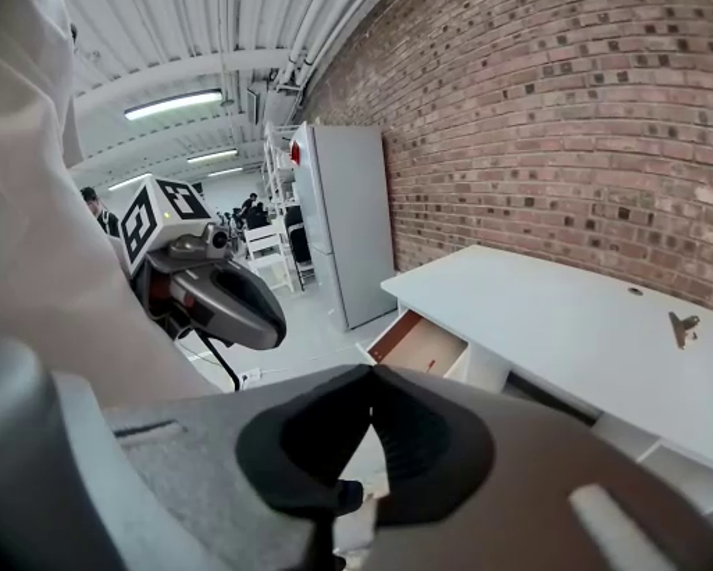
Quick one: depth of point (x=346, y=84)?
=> 146.5 cm or so.
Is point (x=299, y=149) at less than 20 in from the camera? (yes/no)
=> No.
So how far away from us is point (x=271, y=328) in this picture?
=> I'd say 17.5 cm.
